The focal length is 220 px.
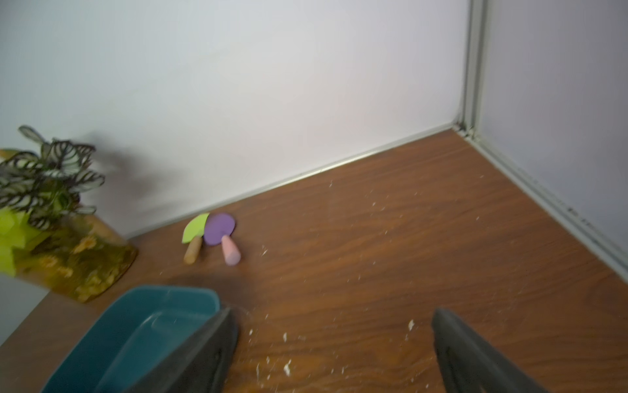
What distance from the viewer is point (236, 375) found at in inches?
11.35

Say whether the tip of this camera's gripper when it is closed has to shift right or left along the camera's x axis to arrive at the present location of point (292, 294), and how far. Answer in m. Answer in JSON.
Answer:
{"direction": "left", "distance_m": 0.047}

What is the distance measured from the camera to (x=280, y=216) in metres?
0.493

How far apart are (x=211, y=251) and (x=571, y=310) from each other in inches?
22.16

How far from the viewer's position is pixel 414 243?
13.12 inches

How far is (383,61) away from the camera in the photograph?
1.423 ft

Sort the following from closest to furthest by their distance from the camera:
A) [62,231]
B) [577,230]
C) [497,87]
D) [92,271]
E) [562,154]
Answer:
[577,230] < [562,154] < [497,87] < [62,231] < [92,271]

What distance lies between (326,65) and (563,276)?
0.453 metres

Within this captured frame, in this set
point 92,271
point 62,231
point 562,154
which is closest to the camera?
point 562,154

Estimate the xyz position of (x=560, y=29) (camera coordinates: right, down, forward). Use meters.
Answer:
(0.294, -0.190, 0.268)

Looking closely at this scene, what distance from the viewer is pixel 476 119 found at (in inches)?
18.86

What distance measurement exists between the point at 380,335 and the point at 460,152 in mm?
353

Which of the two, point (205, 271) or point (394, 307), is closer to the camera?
point (394, 307)

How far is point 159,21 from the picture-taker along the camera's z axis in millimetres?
380

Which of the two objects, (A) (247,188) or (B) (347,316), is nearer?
(B) (347,316)

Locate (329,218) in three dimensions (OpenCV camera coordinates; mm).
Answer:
(21, 39, 433)

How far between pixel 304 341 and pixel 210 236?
1.124ft

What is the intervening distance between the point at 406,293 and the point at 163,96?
1.828 feet

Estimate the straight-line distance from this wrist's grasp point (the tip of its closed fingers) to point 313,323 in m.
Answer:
0.235

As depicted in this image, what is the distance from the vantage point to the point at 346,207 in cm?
43.8

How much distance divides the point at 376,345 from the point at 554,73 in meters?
0.397

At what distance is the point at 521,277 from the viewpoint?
25.6 cm

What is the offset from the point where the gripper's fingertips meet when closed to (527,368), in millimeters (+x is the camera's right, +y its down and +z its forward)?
(187, 98, 109)

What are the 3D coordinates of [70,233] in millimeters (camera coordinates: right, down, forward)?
(-525, 71, 464)

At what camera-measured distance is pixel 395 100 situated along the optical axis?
47.8 cm

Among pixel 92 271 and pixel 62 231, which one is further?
pixel 92 271

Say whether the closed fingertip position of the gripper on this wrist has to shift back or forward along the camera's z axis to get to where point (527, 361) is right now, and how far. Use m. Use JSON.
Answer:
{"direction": "forward", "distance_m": 0.112}
